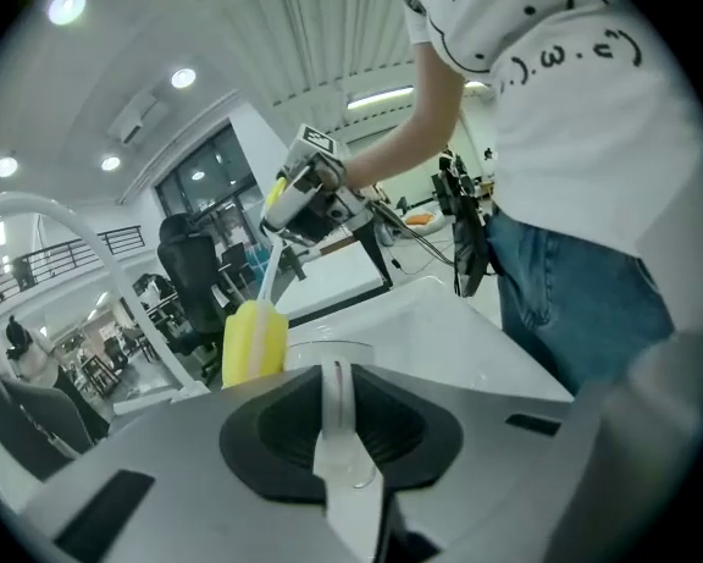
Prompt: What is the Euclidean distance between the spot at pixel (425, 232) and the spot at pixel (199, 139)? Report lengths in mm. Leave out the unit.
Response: 5896

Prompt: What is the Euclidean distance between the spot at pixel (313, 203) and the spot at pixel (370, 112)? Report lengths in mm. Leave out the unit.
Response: 4828

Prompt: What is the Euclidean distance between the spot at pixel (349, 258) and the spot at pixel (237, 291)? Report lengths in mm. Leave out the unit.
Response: 1934

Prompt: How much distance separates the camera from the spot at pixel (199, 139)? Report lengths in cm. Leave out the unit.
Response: 301.3

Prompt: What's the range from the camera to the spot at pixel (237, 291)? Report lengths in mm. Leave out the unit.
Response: 2131

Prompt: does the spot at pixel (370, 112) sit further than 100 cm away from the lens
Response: Yes.

